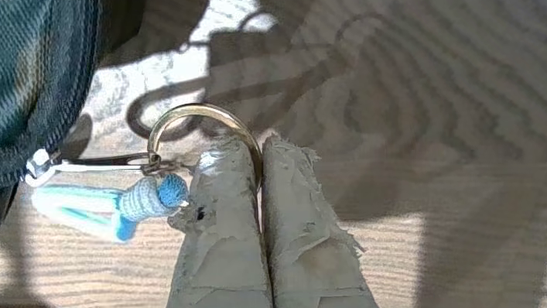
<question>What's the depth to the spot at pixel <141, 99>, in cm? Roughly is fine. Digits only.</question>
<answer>30</answer>
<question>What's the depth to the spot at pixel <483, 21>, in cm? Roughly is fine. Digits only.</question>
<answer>31</answer>
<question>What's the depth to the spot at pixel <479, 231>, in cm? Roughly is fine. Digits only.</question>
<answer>37</answer>
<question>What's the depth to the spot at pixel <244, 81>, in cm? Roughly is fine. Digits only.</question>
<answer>31</answer>
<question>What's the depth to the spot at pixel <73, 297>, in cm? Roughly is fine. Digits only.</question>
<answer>36</answer>
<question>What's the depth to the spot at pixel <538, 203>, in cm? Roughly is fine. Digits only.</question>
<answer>36</answer>
